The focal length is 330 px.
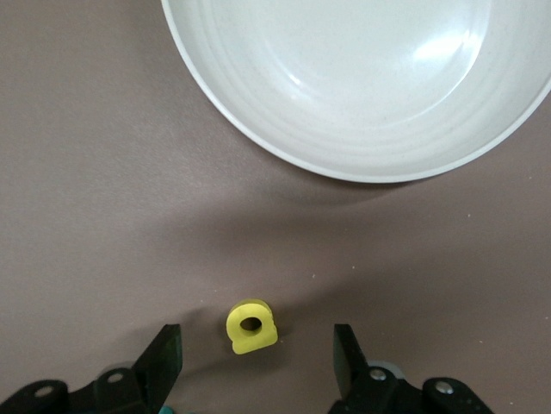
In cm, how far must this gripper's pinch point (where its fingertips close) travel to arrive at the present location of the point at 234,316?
1.8

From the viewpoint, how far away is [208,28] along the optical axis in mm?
161

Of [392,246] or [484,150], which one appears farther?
[392,246]

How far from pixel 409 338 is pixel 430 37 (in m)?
0.167

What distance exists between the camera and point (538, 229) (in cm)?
19.3

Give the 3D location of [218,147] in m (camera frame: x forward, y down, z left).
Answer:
(0.176, -0.033, 0.032)

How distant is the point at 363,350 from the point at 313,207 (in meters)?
0.086

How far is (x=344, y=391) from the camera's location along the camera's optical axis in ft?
0.414

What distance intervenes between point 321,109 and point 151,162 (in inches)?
3.66

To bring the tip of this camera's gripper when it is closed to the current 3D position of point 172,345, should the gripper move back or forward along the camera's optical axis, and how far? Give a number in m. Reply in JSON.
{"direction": "back", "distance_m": 0.022}

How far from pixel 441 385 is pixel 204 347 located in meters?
0.121

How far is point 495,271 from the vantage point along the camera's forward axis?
0.192m

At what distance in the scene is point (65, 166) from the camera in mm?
170

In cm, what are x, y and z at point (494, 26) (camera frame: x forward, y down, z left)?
(17.8, -9.9, -11.7)

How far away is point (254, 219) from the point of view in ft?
0.588

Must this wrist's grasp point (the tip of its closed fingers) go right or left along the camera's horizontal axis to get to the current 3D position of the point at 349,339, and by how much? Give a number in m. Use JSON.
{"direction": "right", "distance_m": 0.040}

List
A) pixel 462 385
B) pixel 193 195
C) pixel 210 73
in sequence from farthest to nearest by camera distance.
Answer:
pixel 193 195
pixel 210 73
pixel 462 385

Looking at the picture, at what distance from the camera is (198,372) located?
181 millimetres

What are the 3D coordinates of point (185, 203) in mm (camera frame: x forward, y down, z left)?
(176, -4, 49)

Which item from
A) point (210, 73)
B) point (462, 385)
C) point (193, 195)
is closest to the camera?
point (462, 385)

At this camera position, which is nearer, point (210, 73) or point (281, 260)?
point (210, 73)

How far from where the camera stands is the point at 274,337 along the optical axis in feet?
0.583

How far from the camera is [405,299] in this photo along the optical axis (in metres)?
0.188

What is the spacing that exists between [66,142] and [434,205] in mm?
199

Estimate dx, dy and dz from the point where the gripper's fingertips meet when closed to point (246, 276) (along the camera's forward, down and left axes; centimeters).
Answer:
(1.6, -2.7, 0.7)

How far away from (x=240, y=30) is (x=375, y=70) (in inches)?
2.88
